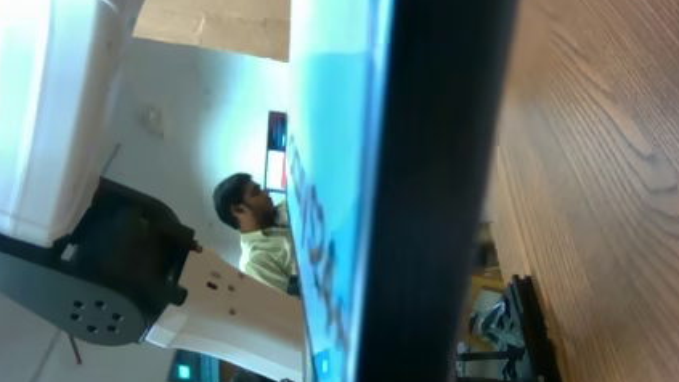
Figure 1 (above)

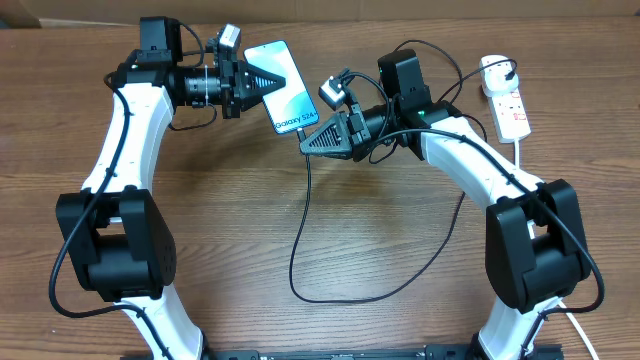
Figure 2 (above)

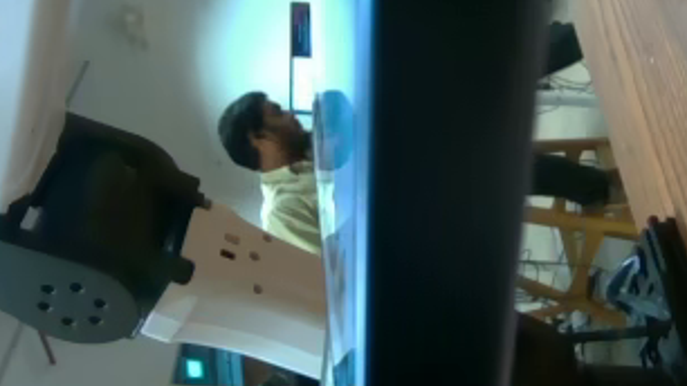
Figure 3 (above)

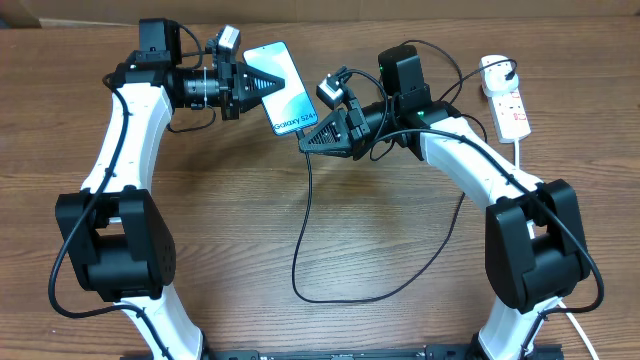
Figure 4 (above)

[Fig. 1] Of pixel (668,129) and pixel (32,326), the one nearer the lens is pixel (668,129).
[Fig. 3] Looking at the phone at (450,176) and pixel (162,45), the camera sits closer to the phone at (450,176).
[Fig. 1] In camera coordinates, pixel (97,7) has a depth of 23 centimeters.
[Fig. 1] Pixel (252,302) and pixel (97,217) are 12 centimeters apart.
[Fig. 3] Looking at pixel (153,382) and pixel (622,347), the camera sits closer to pixel (622,347).
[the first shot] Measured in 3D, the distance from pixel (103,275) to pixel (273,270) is 176 centimeters.
